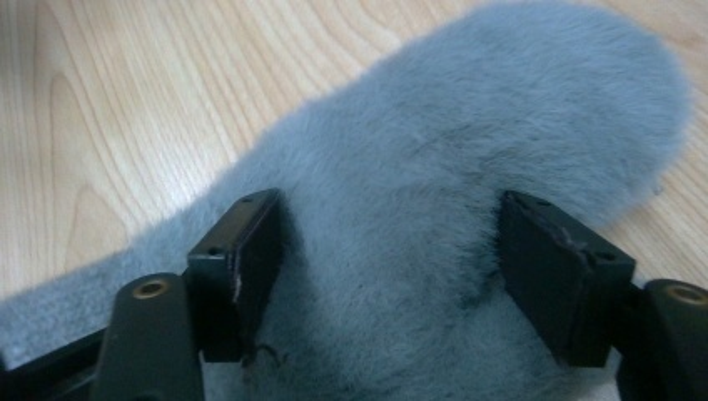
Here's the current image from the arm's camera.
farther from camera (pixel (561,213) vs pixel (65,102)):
Pixel (65,102)
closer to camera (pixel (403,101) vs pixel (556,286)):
Pixel (556,286)
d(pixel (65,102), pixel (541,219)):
17 centimeters
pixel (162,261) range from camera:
10 centimeters
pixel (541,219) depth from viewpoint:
8 centimeters
